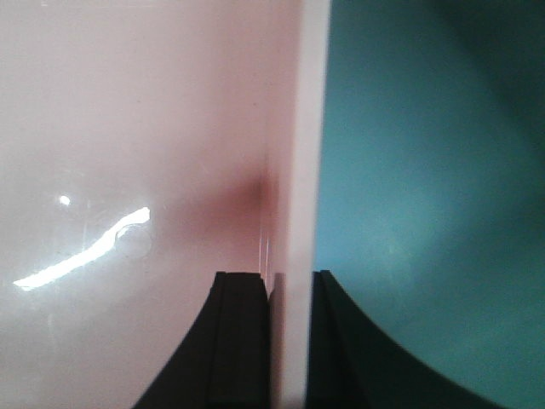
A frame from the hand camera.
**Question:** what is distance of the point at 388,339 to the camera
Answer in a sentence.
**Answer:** The estimated depth of the point at 388,339 from the camera is 3.3 in.

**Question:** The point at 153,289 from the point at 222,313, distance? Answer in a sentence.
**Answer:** The real-world distance between the point at 153,289 and the point at 222,313 is approximately 3.6 in.

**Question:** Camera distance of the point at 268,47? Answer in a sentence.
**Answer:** From where the picture was taken, the point at 268,47 is about 6.4 in away.

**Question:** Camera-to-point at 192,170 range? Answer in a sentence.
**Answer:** The estimated depth of the point at 192,170 from the camera is 7.0 in.

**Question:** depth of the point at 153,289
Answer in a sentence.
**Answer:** In camera coordinates, the point at 153,289 has a depth of 6.9 in.

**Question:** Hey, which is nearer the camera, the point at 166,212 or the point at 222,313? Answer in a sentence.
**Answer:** Out of the point at 166,212 and the point at 222,313, closest to the camera is the point at 222,313.

